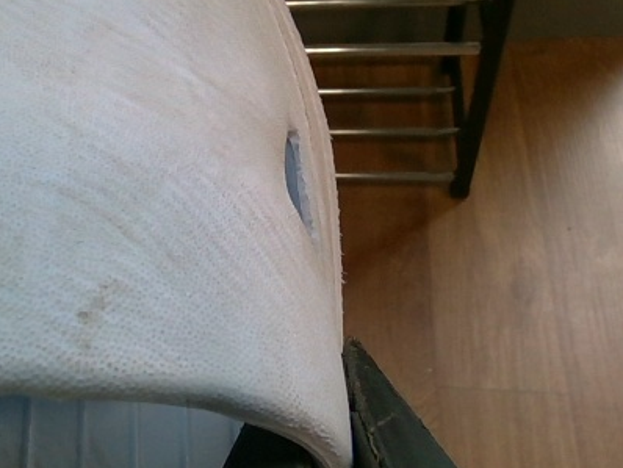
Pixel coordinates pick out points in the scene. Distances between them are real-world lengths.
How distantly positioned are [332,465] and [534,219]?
61.5cm

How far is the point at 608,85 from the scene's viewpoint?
2.392 ft

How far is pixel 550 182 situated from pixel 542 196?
0.067 ft

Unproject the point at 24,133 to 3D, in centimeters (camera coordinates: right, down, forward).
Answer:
(-2.9, -1.0, 6.2)

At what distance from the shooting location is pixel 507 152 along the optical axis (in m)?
0.687

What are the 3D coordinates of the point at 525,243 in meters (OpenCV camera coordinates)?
(0.211, 0.009, 0.631)

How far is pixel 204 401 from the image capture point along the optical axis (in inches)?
2.42

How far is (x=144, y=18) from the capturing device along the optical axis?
0.075 meters

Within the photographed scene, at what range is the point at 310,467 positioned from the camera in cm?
6.9

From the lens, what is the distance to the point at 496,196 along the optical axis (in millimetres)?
660

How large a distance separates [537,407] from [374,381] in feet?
1.699

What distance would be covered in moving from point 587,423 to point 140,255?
0.564 m

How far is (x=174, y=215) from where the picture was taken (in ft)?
0.212

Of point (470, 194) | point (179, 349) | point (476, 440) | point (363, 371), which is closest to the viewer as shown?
point (179, 349)

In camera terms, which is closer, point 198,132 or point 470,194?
point 198,132

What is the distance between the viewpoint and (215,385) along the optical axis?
2.41 inches

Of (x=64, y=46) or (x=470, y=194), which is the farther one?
(x=470, y=194)

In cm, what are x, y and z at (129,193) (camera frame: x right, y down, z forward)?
(-1.9, -0.4, 6.3)

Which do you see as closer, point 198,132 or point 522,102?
point 198,132

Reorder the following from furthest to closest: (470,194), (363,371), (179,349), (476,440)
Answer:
(470,194) → (476,440) → (363,371) → (179,349)

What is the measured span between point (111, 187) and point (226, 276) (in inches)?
0.59

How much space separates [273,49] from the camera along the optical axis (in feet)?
0.316

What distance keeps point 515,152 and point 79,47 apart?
66.8 cm
